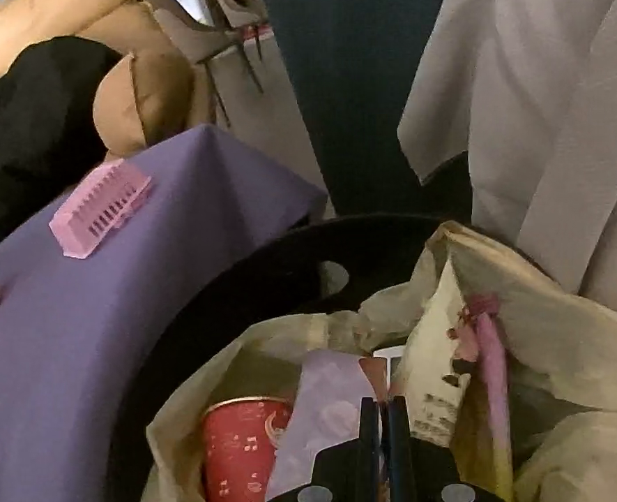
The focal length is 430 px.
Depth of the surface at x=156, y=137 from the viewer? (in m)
roughly 0.519 meters
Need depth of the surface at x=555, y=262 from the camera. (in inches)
roughly 5.6 inches
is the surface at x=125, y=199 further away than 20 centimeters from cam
yes
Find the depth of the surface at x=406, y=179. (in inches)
roughly 15.3 inches
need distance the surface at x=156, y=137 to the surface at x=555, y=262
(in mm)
roughly 498 millimeters
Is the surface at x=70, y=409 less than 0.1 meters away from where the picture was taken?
no
